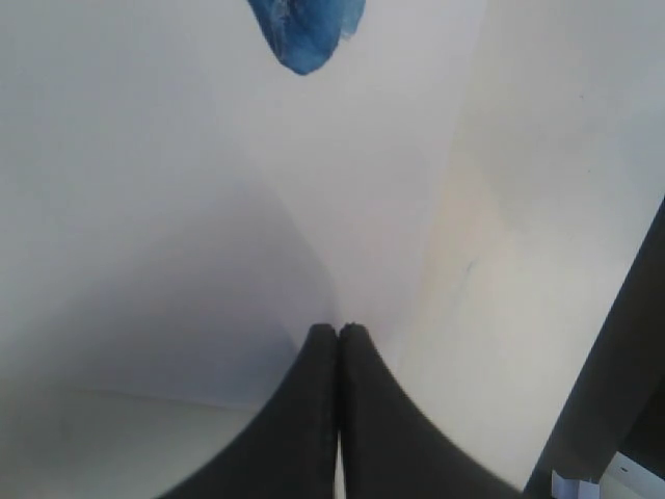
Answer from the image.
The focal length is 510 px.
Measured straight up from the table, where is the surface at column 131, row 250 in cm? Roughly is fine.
0 cm.
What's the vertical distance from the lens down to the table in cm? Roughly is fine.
10 cm.
